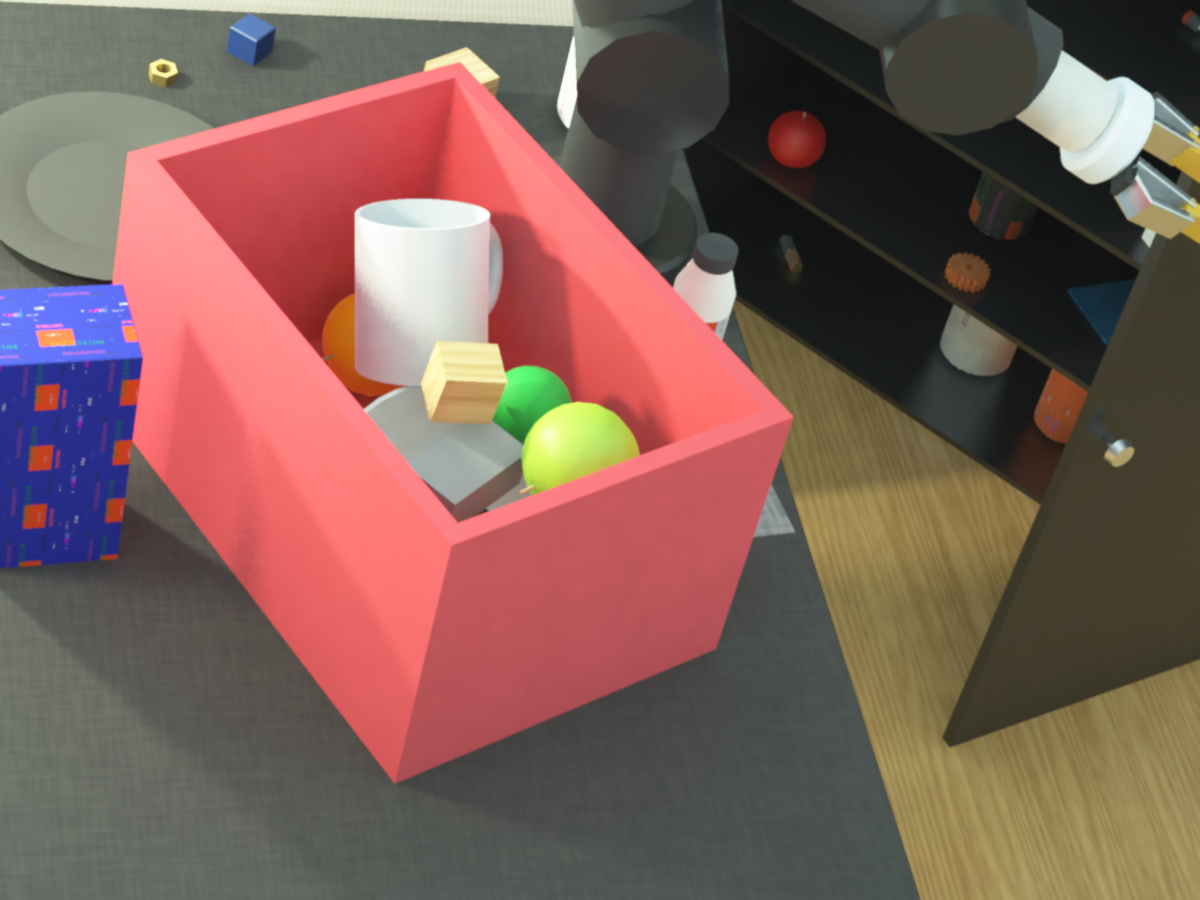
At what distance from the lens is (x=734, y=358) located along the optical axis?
1.963 meters

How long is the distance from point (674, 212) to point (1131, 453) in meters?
0.628

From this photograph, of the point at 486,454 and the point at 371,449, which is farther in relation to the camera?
the point at 486,454

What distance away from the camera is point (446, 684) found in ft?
6.243

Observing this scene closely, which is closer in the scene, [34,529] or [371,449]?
[371,449]

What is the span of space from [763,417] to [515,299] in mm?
273

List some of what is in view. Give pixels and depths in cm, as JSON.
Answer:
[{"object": "block", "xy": [463, 382], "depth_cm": 195.0}, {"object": "cube", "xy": [251, 39], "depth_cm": 241.7}]

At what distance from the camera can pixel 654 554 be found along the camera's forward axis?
194.8cm

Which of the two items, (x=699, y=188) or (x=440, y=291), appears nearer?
(x=440, y=291)

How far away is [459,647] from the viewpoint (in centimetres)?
188.2

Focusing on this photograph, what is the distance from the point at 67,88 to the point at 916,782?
1.149 meters

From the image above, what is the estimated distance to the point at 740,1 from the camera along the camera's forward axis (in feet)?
10.839

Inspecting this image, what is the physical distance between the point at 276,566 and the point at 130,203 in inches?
10.02

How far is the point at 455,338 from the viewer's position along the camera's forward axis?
2.039 m

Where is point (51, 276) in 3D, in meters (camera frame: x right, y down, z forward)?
(-0.393, -0.124, 2.217)

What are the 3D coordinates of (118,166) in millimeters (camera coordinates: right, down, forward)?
(-359, -212, 2310)

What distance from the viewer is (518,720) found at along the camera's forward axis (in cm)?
198.9

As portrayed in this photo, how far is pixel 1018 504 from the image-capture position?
3349 mm
